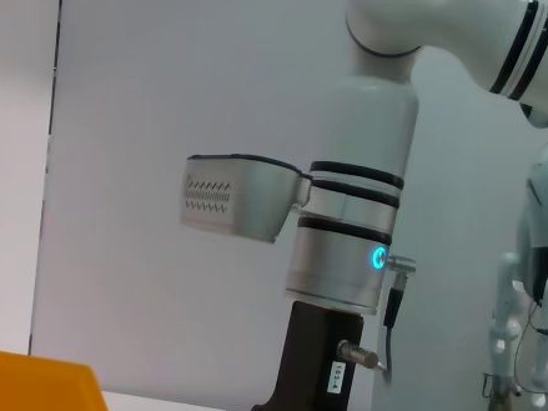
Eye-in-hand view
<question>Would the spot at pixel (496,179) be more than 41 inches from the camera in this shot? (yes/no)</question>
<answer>yes</answer>
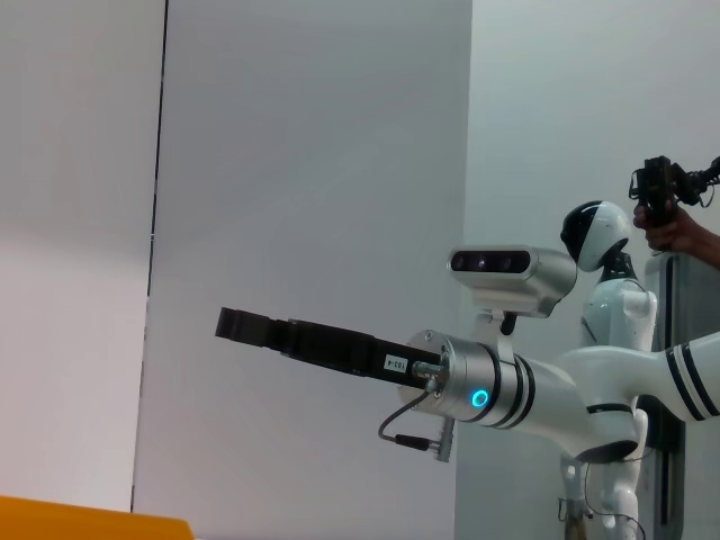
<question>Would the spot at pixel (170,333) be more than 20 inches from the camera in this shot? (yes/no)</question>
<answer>yes</answer>
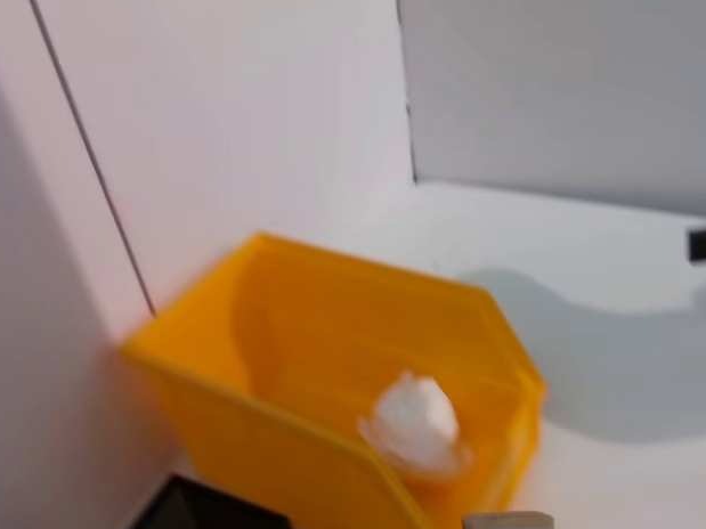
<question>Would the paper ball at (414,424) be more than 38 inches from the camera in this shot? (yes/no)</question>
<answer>no</answer>
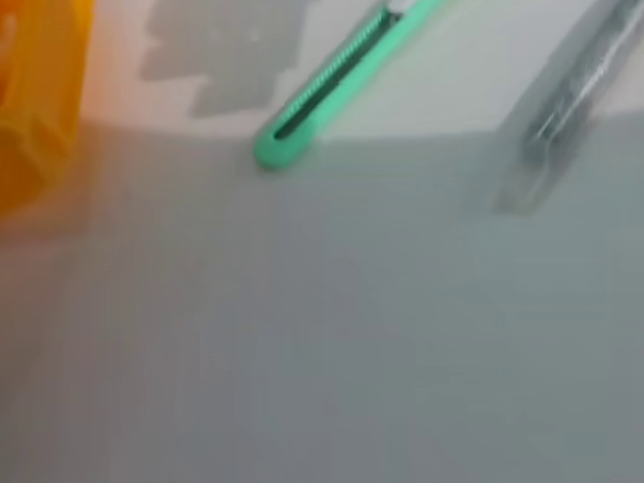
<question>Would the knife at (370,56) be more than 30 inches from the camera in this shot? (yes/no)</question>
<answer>no</answer>
